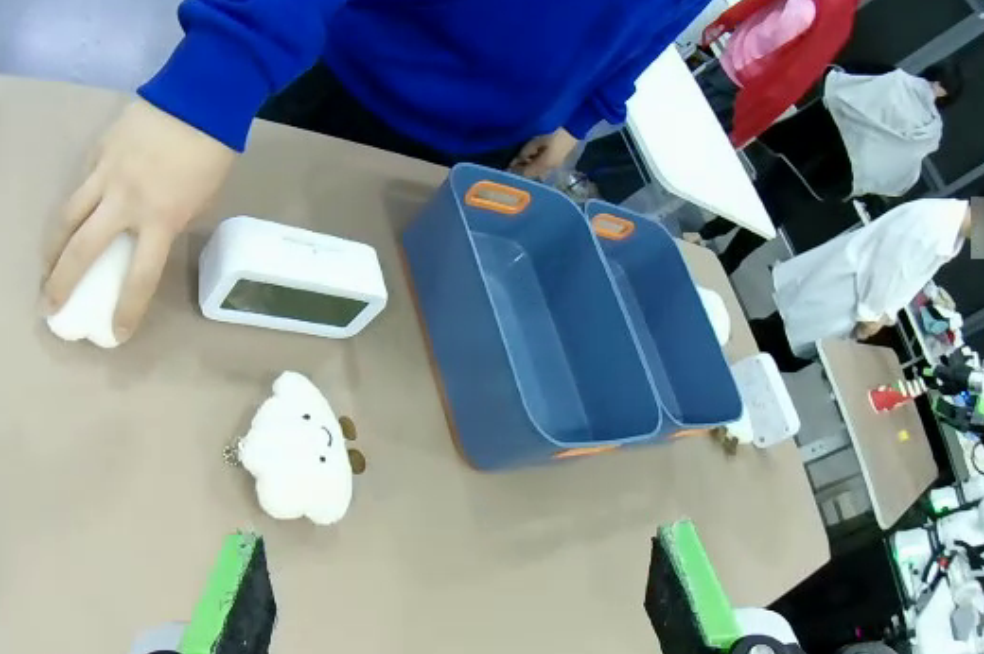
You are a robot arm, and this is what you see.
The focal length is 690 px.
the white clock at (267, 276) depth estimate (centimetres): 45.6
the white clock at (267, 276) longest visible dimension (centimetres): 14.3
